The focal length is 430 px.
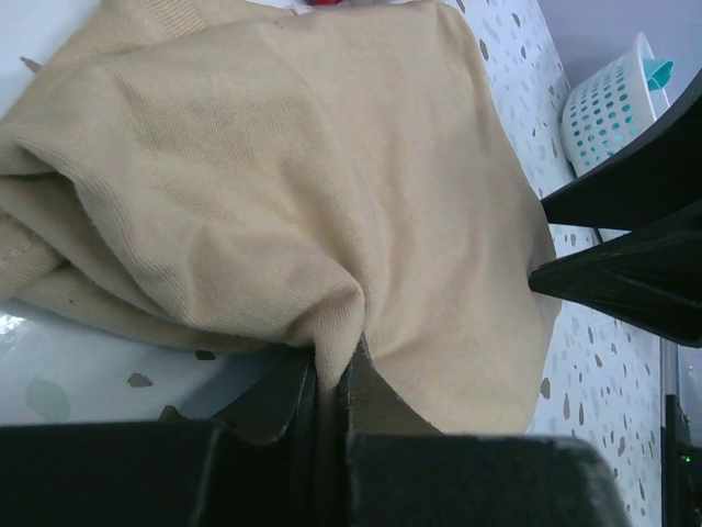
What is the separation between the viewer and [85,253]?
0.315ft

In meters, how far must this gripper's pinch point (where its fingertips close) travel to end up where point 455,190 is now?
0.107

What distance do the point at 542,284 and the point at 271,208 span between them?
6.21 inches

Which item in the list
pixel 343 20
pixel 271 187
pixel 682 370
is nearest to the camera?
pixel 271 187

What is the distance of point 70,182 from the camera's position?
0.317 feet

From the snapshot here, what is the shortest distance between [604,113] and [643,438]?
1.134ft

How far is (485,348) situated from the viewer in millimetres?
187

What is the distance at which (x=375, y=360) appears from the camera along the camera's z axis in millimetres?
150

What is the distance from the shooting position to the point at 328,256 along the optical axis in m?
0.138

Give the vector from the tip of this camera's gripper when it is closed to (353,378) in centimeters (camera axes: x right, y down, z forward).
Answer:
(0.7, 0.1, -5.1)

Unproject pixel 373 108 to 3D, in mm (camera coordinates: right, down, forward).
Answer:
(7, -68, 183)

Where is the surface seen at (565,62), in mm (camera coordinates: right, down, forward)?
(290, -287, 592)

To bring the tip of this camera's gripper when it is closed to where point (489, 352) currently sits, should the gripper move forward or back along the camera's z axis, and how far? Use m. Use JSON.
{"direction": "forward", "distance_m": 0.041}

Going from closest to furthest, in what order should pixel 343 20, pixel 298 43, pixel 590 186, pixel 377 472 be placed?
pixel 377 472, pixel 298 43, pixel 343 20, pixel 590 186

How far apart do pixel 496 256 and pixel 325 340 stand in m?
0.132

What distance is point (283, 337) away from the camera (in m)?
0.116

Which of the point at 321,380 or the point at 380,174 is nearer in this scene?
the point at 321,380

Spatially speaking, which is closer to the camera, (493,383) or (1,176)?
(1,176)

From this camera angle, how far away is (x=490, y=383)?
18.4 cm

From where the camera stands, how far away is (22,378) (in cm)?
9.6

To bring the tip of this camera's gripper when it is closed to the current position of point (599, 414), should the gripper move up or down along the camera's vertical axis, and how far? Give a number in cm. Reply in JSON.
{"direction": "down", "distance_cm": 10.5}

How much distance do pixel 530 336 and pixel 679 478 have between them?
0.438 meters

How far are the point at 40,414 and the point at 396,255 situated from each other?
0.120 m

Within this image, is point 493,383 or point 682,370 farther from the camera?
point 682,370

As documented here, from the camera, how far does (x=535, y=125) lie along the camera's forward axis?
0.412 meters

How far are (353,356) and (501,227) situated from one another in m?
0.146

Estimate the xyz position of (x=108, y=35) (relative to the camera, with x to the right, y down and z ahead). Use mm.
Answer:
(-69, -64, 117)
